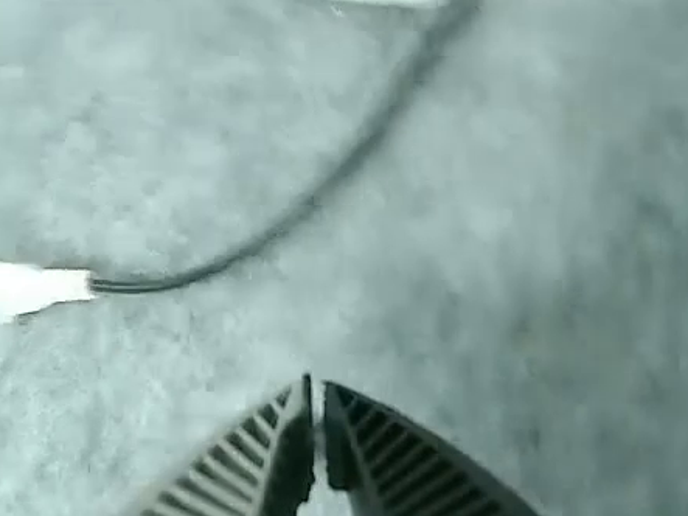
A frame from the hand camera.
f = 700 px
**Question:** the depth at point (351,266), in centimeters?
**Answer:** about 17 cm

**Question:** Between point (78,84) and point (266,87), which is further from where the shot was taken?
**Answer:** point (78,84)

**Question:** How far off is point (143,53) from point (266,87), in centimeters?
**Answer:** about 4 cm

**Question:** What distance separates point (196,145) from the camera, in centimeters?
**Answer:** about 19 cm

